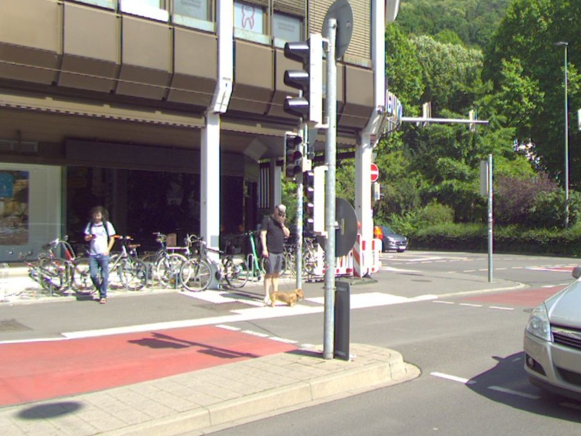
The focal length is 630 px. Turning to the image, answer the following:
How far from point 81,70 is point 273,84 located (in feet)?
14.0

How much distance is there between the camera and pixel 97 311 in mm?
10663

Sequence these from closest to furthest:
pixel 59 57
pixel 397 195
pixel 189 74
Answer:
pixel 59 57
pixel 189 74
pixel 397 195

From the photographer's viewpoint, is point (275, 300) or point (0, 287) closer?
point (275, 300)

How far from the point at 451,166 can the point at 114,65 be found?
125 ft

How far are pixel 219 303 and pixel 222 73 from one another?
4.71m

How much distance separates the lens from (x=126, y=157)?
50.2 feet

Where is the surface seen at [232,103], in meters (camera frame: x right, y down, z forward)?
(-1.25, -2.40, 13.76)

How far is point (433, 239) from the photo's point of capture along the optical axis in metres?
38.0

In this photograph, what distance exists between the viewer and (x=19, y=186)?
48.4ft

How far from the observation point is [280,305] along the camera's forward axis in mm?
11583

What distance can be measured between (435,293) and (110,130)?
27.4 ft

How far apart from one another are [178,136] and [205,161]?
2.71 metres

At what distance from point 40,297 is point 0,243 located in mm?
3354

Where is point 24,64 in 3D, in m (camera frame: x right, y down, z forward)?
(-4.58, -2.56, 11.07)

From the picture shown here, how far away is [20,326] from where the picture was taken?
9.22m

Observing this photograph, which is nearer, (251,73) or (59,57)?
(59,57)

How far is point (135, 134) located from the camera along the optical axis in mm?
15444

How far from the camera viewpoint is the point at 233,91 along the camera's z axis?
13605 millimetres

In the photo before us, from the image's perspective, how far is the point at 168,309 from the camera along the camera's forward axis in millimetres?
10821

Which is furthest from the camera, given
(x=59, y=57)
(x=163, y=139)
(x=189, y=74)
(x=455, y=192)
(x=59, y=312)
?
(x=455, y=192)

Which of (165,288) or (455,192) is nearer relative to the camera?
(165,288)

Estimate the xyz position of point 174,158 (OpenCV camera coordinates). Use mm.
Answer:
(-2914, -1453, 16059)
